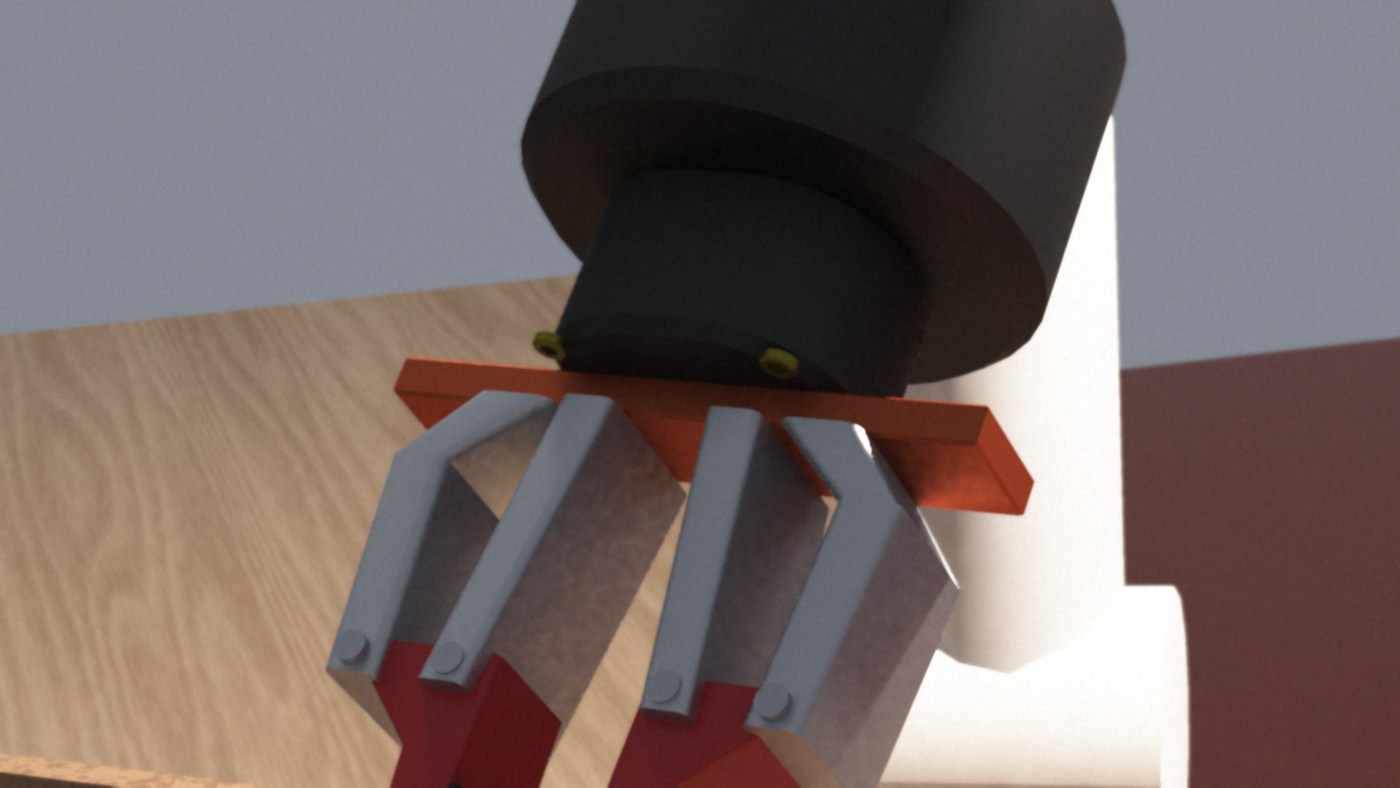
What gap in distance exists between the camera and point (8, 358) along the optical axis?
6.670ft

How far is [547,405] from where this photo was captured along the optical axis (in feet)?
1.561

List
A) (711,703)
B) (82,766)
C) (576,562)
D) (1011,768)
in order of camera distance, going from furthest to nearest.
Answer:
(1011,768) > (82,766) > (576,562) > (711,703)

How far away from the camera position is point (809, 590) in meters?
0.441

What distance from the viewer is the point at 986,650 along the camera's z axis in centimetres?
86.0

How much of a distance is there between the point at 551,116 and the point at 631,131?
1.2cm

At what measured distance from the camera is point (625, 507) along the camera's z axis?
47.6 cm

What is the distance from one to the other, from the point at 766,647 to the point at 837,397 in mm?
33

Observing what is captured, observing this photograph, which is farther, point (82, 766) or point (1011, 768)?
point (1011, 768)

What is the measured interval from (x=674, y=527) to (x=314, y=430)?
0.287 metres

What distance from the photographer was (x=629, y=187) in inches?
18.87

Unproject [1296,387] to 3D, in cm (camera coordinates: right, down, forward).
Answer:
(89.0, -1.0, 539.8)

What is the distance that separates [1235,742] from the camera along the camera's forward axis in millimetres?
3882

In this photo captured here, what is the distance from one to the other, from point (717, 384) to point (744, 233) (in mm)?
20

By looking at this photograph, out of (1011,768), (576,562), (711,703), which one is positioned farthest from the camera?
(1011,768)

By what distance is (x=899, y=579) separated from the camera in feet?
1.462

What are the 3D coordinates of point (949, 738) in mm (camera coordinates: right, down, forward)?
(59, 82, 858)

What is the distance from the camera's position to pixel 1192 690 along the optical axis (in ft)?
13.319

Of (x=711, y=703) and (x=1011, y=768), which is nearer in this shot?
(x=711, y=703)

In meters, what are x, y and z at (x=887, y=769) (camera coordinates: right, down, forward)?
(0.045, 0.089, 0.861)

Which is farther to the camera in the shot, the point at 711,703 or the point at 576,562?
the point at 576,562

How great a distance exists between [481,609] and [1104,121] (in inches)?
4.36
